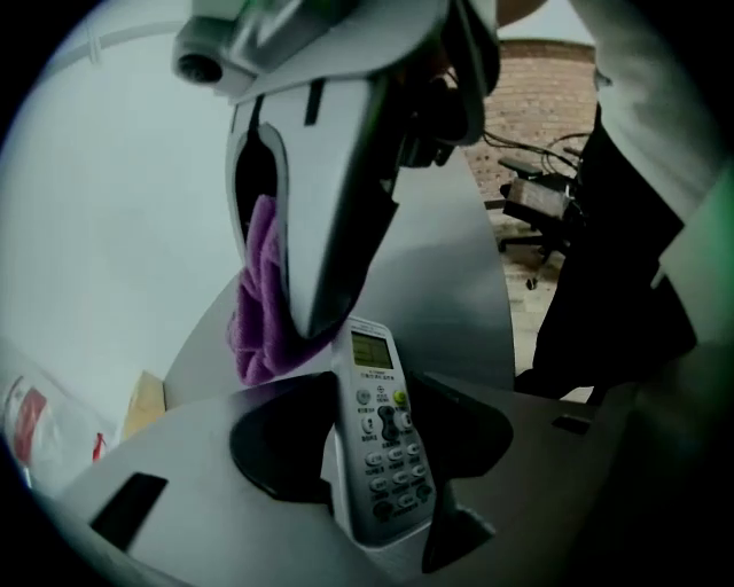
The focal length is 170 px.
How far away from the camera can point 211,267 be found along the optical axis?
50.8cm

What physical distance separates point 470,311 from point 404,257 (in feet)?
0.356

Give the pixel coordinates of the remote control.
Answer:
[385, 459]

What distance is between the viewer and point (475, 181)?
280 mm

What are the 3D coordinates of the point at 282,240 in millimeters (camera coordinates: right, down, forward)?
(-34, -20, 63)

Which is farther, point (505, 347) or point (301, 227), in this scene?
point (505, 347)

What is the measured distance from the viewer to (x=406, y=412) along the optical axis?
6.7 centimetres

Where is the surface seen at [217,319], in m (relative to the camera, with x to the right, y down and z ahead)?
(-0.407, 0.080, 0.372)

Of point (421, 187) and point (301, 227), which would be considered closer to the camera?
point (301, 227)

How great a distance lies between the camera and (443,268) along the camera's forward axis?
17.1cm

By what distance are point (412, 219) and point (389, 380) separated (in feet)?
0.851

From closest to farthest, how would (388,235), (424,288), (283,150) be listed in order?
(283,150) < (424,288) < (388,235)

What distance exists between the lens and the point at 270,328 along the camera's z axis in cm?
8.4

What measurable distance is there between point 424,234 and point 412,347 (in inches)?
6.38

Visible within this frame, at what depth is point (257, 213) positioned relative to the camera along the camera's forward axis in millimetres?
70

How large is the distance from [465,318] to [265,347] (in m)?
0.141

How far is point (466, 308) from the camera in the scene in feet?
0.431

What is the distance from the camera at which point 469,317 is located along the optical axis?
12.6cm
